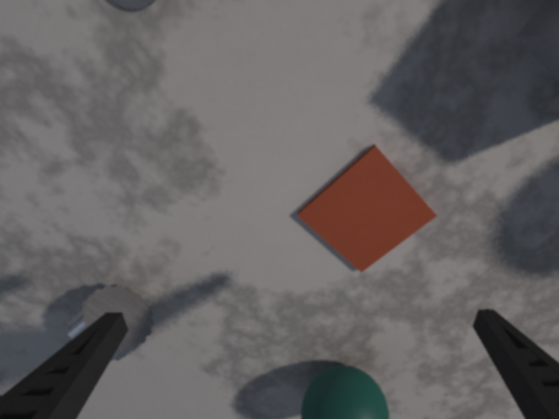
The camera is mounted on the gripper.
Input: how far left or right do the fingers have to go to be in line with the ball
Answer in centimetres.
Output: Right by 2.2 centimeters.
Input: how far left or right do the fingers have to go to be in line with the bolt
Answer in centimetres.
Output: Left by 10.4 centimeters.
Input: how far left or right do the fingers have to go to be in line with the tile at [367, 210]
Answer in centimetres.
Output: Right by 3.3 centimeters.
Input: how far left or right do the fingers have to go to be in line with the spot at [117, 203]
Answer in centimetres.
Output: Left by 9.6 centimeters.
Input: how far left or right do the fingers have to go to be in line with the spot at [36, 97]
Answer in centimetres.
Output: Left by 11.7 centimeters.
Input: Moving forward 4 centimeters along where it's aimed, does the hand stay short of the bolt? (yes/no)
Output: Yes.
Input: How far must I push the gripper forward so the fingertips line up with the ball (centimetres)?
Output: 4.1 centimeters.
